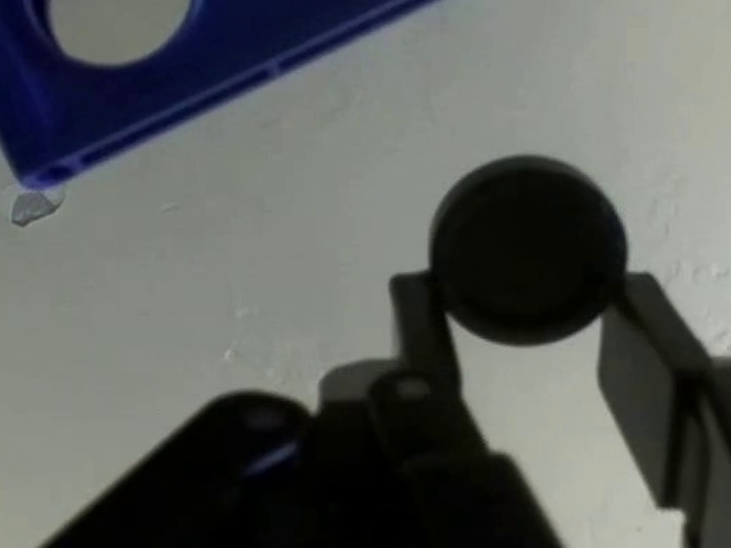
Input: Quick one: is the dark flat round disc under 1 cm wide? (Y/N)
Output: N
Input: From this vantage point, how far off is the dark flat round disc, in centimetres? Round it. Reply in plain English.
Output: Depth: 17 cm.
